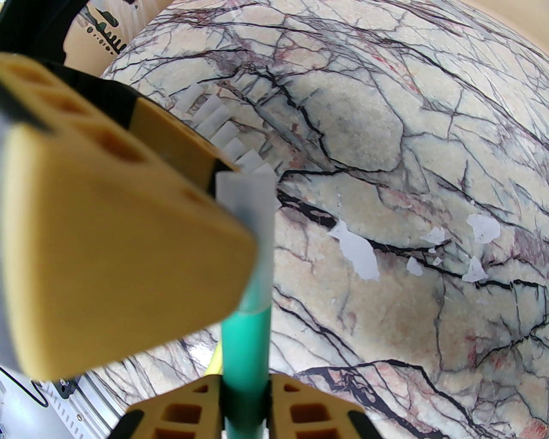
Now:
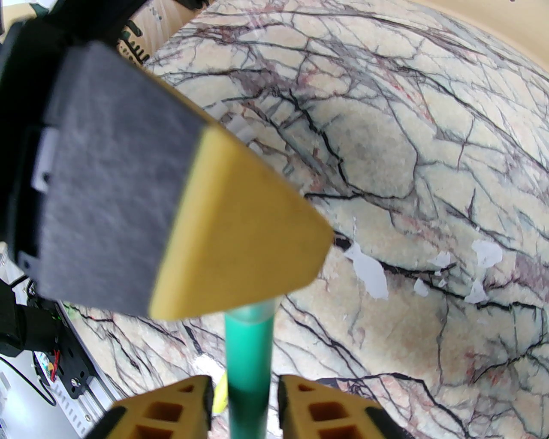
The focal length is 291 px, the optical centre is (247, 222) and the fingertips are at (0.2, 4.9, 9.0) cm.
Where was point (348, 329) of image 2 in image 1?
[338, 314]
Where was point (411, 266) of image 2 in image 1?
[402, 243]
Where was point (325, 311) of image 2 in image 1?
[312, 295]
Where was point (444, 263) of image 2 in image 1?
[438, 239]
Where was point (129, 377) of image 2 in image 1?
[115, 373]
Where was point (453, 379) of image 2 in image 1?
[454, 364]
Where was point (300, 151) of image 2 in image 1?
[278, 127]
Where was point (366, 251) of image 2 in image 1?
[353, 229]
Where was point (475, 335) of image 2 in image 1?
[475, 316]
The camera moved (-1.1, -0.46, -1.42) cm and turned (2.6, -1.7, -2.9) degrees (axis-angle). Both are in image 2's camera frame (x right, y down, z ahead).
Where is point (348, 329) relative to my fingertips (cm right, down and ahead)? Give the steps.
Same point in image 1: (338, 314)
Lens distortion: small
Corrected for the turn = (338, 314) rotated by (-2.6, 1.7, 2.9) degrees = (344, 335)
Parallax in y = 335 − 329 = 6 px, too small to triangulate
Depth ≈ 20.3 cm
Right of the camera ≈ 7.9 cm
Down from the camera ≈ 8.4 cm
From the fingertips = (right, down, depth) − fingertips = (7.9, 8.4, 20.3) − (0.2, 4.9, 9.0) = (7.7, 3.5, 11.3) cm
Between the fingers? no
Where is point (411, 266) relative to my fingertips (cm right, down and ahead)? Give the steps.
Same point in image 1: (402, 243)
Lens distortion: small
Corrected for the turn = (402, 243) rotated by (-2.6, 1.7, 2.9) degrees = (412, 265)
Parallax in x = 412 − 411 = 1 px, too small to triangulate
Depth ≈ 20.1 cm
Right of the camera ≈ 13.1 cm
Down from the camera ≈ 3.5 cm
From the fingertips = (right, down, depth) − fingertips = (13.1, 3.5, 20.1) − (0.2, 4.9, 9.0) = (12.9, -1.4, 11.1) cm
Between the fingers? no
